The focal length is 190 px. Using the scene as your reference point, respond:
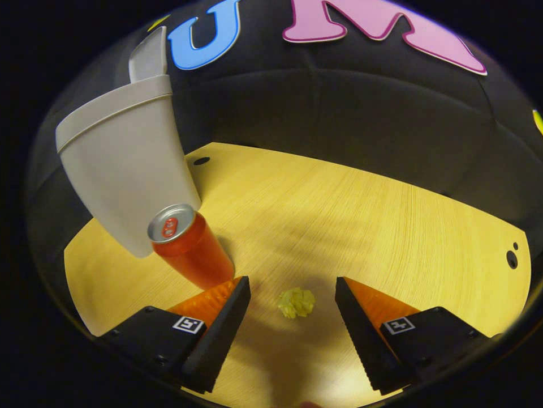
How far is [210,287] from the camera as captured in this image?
18.2cm

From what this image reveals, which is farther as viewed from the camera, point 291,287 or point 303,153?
point 303,153

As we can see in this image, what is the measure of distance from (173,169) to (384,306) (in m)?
0.319

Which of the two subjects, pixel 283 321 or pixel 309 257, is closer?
pixel 283 321

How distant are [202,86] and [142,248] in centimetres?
48.8

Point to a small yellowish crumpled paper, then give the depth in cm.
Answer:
(296, 302), 15.9 cm

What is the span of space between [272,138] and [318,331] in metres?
0.467

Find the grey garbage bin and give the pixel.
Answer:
[121, 164]

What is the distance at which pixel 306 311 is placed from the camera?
153mm

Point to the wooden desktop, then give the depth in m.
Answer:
[358,215], 0.260 m

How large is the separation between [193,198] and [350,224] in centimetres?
27.1

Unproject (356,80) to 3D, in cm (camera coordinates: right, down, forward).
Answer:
(13.3, -24.0, 21.1)

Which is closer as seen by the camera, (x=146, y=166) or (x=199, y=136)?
(x=146, y=166)

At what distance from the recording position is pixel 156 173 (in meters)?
0.234

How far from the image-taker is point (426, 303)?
0.121m

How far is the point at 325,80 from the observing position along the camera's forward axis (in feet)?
0.798

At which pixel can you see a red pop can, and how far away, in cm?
(190, 246), 13.9 cm

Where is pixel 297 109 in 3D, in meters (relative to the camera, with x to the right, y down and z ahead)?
(0.048, -0.229, 0.334)

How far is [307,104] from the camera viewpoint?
310 mm

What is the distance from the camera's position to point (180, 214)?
0.153 m

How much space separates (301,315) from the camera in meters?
0.152
